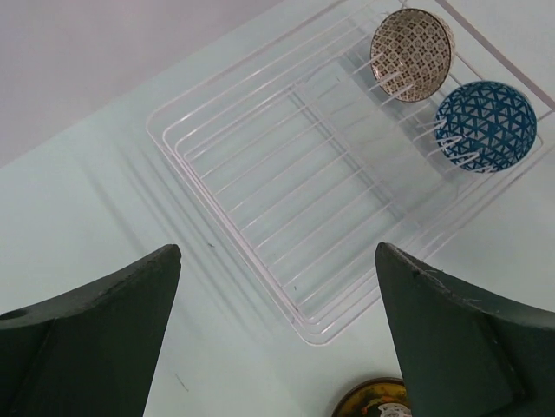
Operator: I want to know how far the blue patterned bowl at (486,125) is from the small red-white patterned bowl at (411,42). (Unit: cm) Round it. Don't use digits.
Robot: fourteen centimetres
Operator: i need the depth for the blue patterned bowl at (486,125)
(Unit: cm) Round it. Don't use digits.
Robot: forty-one centimetres
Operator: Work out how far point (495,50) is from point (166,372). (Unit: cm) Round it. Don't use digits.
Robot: sixty-six centimetres
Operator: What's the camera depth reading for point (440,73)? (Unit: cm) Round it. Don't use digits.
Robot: forty-two centimetres
